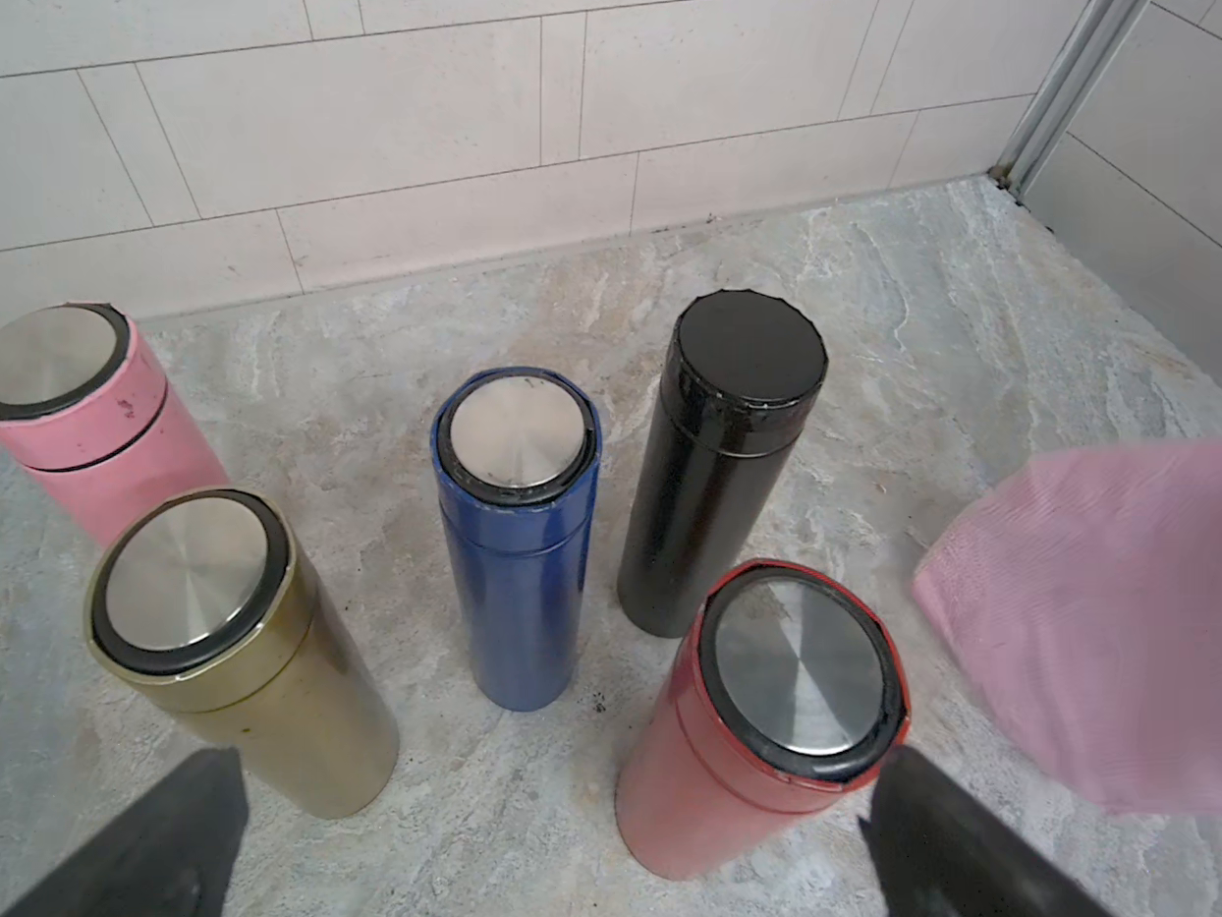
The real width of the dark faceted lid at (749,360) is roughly 5.9 centimetres.
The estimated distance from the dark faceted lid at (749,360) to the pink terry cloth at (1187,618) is 24.1 centimetres.
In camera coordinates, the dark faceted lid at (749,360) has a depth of 26.6 centimetres.
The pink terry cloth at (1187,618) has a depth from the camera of 30.1 centimetres.
